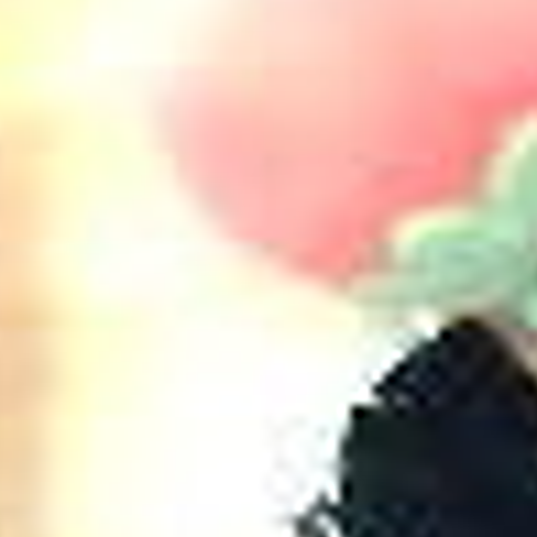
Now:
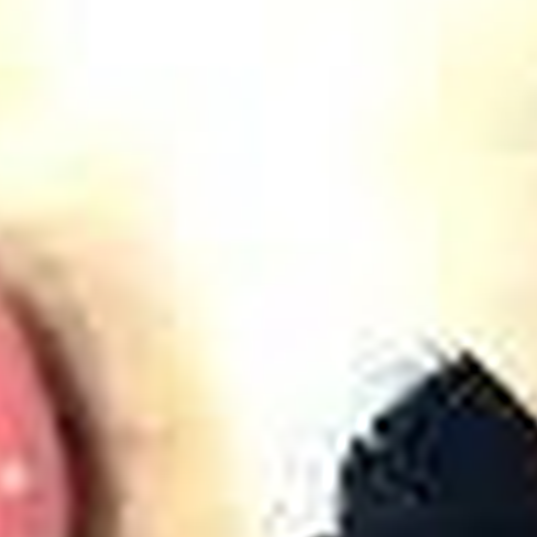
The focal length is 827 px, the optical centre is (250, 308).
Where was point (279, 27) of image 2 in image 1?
out of view
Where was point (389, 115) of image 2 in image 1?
out of view
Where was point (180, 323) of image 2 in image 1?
out of view
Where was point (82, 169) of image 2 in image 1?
out of view
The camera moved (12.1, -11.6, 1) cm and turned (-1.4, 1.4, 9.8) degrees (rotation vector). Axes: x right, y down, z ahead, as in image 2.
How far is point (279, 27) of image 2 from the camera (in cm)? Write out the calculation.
In image 1: out of view, so can't triangulate
Depth by eye: about 18.4 cm
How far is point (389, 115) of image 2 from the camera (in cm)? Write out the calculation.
In image 1: out of view, so can't triangulate
Depth by eye: about 16.7 cm
